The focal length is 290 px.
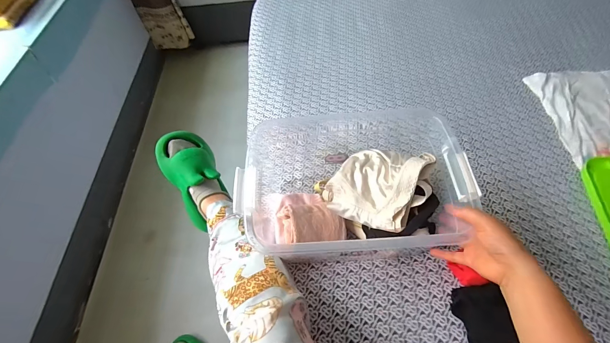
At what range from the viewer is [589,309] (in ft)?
1.579

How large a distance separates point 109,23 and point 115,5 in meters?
0.112

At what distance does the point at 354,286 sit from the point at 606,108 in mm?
722

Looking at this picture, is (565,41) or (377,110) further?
(565,41)

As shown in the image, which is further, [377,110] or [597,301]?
[377,110]

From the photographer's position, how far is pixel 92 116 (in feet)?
3.690

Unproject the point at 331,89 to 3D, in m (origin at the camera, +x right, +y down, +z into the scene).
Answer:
(0.072, -0.224, 0.776)

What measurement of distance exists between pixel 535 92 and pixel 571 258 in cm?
42.0

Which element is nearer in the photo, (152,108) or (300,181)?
(300,181)

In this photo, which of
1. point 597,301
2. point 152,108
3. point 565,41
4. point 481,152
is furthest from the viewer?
point 152,108

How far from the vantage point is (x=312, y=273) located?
1.757ft

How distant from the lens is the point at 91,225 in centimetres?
99.4

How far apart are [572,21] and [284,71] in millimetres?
867

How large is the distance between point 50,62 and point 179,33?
2.439 feet

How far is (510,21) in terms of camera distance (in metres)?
0.875

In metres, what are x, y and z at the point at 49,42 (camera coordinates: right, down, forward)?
(-0.830, -0.418, 0.931)

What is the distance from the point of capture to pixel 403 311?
49.2 centimetres

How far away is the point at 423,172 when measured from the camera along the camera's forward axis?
1.566ft

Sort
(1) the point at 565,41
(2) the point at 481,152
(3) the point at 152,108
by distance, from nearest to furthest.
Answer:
1. (2) the point at 481,152
2. (1) the point at 565,41
3. (3) the point at 152,108

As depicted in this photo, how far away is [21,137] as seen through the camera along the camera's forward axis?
843 millimetres

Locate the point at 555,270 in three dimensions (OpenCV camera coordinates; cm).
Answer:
(45.0, 17.8, 51.3)

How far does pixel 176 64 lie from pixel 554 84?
166.8 cm

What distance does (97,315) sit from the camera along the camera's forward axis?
0.947 m
